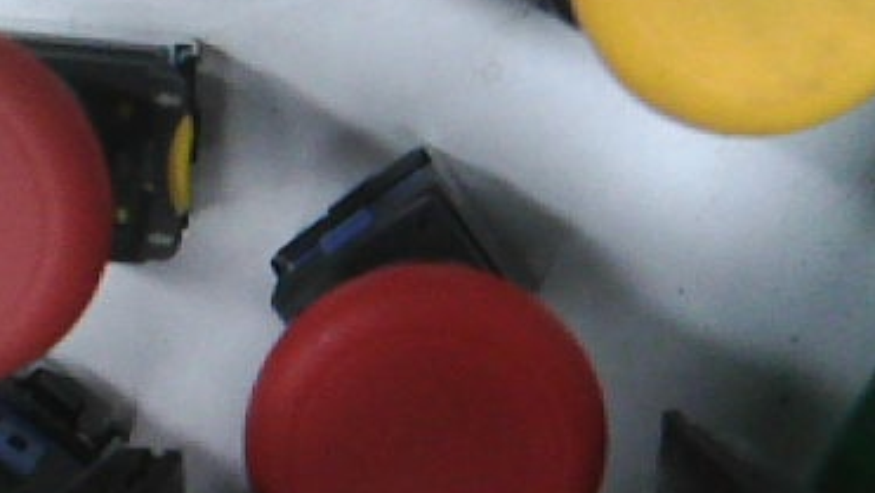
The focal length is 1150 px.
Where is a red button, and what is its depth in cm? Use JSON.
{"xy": [425, 428], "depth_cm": 11.9}
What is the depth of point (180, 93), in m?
0.15
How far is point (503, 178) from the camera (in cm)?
19.1
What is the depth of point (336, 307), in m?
0.12
